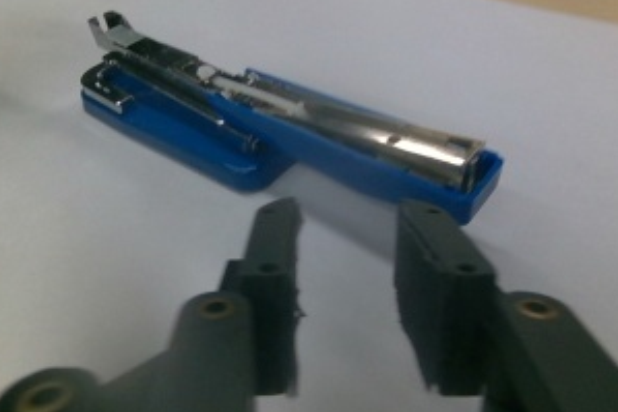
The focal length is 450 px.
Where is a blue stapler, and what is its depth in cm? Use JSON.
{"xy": [244, 123], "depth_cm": 17.8}
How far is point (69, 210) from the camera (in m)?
0.188
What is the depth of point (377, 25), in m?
0.278
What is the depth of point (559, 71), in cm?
22.5
